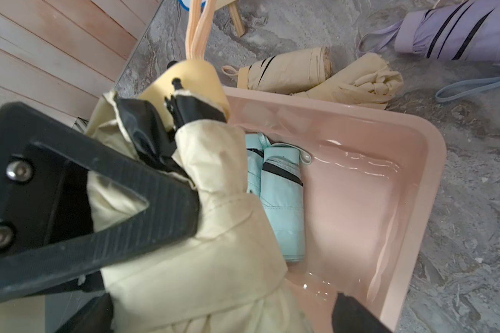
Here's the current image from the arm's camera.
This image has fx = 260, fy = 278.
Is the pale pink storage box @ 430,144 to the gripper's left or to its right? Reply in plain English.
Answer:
Relative to the end effector, the pale pink storage box @ 430,144 falls on the right.
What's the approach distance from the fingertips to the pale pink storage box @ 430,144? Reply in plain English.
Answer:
The forward offset of the pale pink storage box @ 430,144 from the gripper's fingertips along the tool axis is 0.143m.
